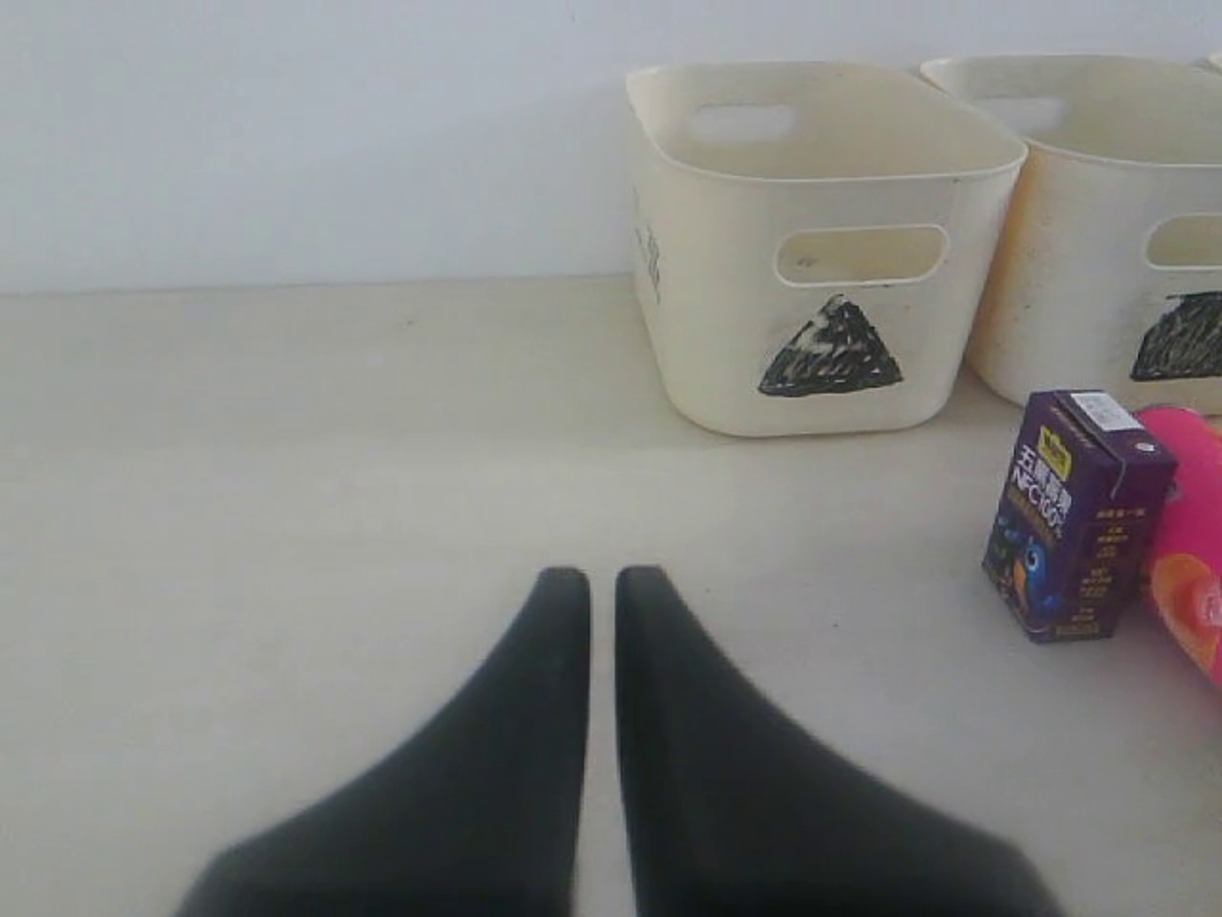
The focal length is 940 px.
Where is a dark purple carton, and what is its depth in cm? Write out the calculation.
Position in the image: (1089, 478)
Edges: (1042, 641), (1113, 397)
Apparent size = sqrt((1113 - 1042)^2 + (641 - 397)^2) = 254 px
Actual size: about 9.9 cm
Distance from the camera = focal length * actual size / apparent size = 940 * 9.9 / 254 = 36.6 cm
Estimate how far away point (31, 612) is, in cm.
39.8
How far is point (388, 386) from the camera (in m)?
0.558
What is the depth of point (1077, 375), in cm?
49.5
